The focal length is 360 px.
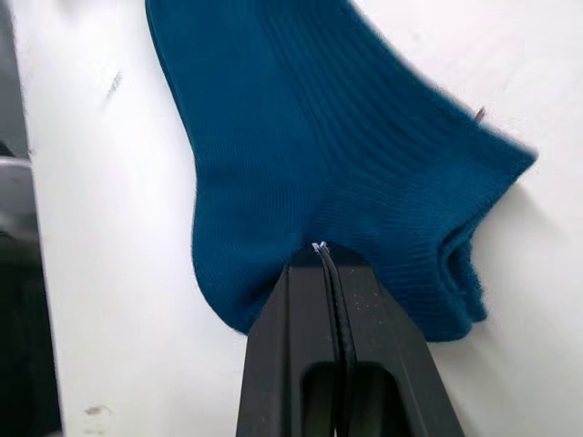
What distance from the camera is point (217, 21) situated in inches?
5.99

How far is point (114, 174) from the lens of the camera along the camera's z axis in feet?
0.46

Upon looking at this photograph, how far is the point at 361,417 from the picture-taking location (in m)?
0.06

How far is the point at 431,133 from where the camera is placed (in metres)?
0.10

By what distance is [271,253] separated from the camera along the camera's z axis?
101 mm

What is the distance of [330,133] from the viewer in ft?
0.37

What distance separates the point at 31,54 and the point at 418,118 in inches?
7.57

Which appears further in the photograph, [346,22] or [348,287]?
[346,22]

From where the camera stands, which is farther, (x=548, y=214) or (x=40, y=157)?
(x=40, y=157)

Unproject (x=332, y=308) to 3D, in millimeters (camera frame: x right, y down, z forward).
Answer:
(8, 17, 67)

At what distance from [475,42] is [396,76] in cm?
4.3

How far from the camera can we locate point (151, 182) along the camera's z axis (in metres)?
0.13

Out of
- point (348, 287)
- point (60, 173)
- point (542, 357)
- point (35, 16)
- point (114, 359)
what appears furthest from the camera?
point (35, 16)

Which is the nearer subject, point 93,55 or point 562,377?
point 562,377

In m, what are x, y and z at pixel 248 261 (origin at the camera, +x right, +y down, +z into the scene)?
(-0.012, 0.012, 0.101)

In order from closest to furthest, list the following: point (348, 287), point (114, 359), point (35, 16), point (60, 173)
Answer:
1. point (348, 287)
2. point (114, 359)
3. point (60, 173)
4. point (35, 16)

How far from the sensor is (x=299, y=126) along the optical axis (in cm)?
11.8

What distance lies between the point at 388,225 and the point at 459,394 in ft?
0.15

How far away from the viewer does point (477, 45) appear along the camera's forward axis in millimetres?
128

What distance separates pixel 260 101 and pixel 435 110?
0.194 ft

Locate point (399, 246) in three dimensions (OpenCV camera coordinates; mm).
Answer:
(27, 6, 88)

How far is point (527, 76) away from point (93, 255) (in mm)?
164

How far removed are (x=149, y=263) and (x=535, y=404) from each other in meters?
0.12
